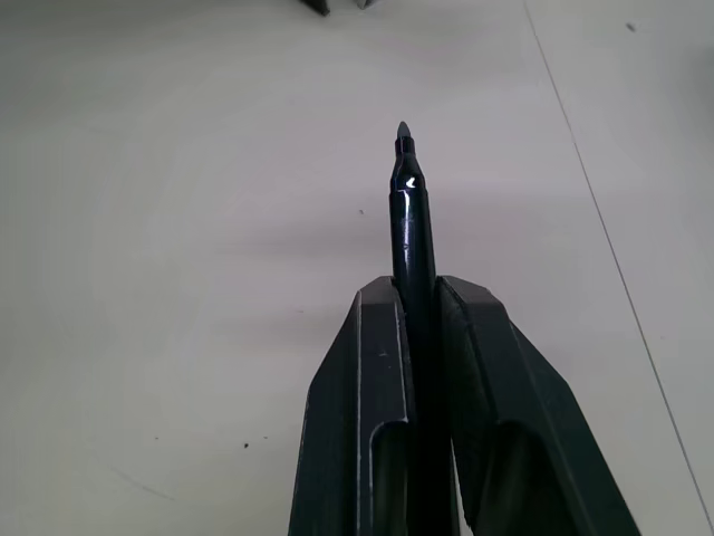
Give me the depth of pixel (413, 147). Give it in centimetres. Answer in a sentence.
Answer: Measured from the camera, pixel (413, 147) is 11.0 centimetres away.
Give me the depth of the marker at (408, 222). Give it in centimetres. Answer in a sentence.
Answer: Measured from the camera, the marker at (408, 222) is 9.5 centimetres away.
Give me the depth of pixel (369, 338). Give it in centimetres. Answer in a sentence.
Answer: Measured from the camera, pixel (369, 338) is 6.9 centimetres away.
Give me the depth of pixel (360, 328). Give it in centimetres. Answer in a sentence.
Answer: Measured from the camera, pixel (360, 328) is 7.1 centimetres away.
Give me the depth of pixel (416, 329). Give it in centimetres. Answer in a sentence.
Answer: Measured from the camera, pixel (416, 329) is 8.5 centimetres away.
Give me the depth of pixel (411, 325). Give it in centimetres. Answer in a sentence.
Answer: Measured from the camera, pixel (411, 325) is 8.6 centimetres away.
